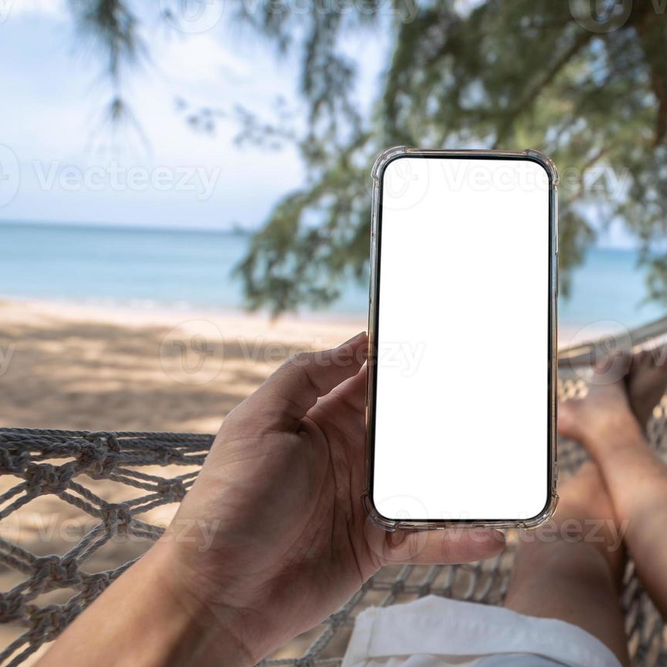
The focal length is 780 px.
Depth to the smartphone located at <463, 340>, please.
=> 31.0 cm.
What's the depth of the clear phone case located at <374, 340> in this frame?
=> 30.0 cm.
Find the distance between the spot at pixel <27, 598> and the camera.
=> 28.3 cm.
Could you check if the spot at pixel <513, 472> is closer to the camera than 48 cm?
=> Yes.
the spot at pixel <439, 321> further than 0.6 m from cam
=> No.
